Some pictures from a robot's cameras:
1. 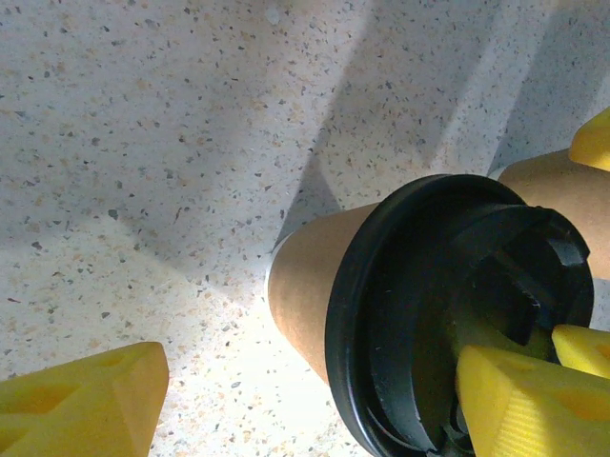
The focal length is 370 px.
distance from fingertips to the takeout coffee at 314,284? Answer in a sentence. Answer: The takeout coffee at 314,284 lies roughly 3.1 centimeters from the fingertips.
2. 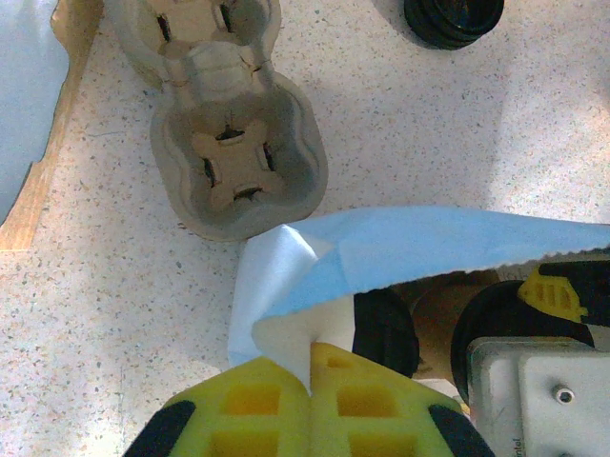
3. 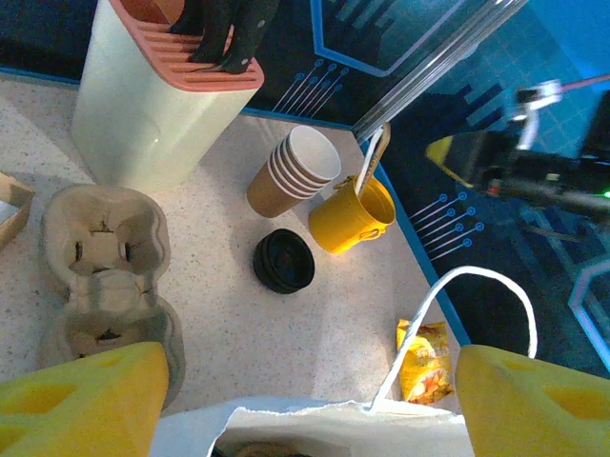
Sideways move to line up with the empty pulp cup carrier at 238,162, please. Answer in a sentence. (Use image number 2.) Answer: The left/right gap between the gripper fingers and the empty pulp cup carrier at 238,162 measures 5.4 centimeters to the left.
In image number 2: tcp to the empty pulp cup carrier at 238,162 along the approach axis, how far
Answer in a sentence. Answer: The approach-axis offset between the TCP and the empty pulp cup carrier at 238,162 is 19.9 centimeters.
